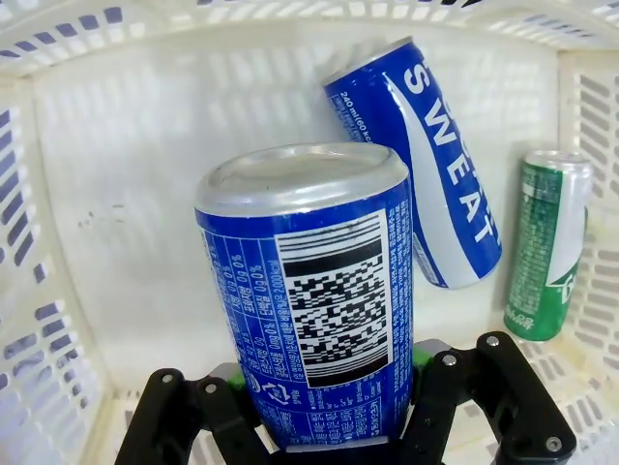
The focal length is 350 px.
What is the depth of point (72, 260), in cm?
18.9
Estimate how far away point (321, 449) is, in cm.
8.9
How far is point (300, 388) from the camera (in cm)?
8.9
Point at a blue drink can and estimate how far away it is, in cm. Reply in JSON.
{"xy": [306, 227], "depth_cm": 7.4}
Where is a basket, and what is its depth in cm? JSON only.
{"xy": [128, 96], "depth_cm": 16.4}
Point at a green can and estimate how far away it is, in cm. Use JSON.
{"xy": [557, 183], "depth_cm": 17.7}
